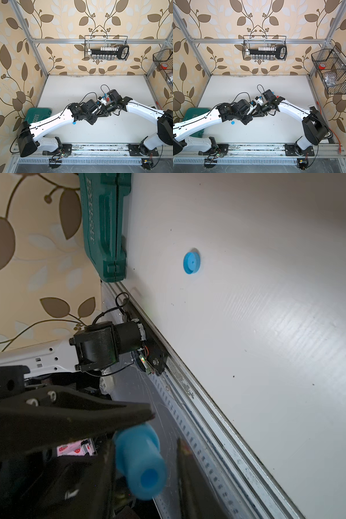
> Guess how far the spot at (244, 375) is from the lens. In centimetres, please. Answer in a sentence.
From the look of it, the spot at (244, 375) is 23.6 cm from the camera.
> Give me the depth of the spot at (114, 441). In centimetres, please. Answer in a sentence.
The spot at (114, 441) has a depth from the camera of 9.7 cm.
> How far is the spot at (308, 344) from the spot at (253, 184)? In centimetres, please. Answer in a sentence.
The real-world distance between the spot at (308, 344) and the spot at (253, 184) is approximately 13.3 cm.
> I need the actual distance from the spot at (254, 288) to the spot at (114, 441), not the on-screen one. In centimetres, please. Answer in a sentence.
The actual distance between the spot at (254, 288) and the spot at (114, 441) is close to 17.8 cm.
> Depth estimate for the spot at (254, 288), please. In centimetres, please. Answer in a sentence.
The distance from the camera to the spot at (254, 288) comes out to 20.0 cm.
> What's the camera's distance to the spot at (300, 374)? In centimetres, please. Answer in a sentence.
From the look of it, the spot at (300, 374) is 18.9 cm from the camera.
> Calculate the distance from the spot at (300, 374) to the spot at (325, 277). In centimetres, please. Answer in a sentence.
The segment joining the spot at (300, 374) and the spot at (325, 277) has a length of 7.7 cm.
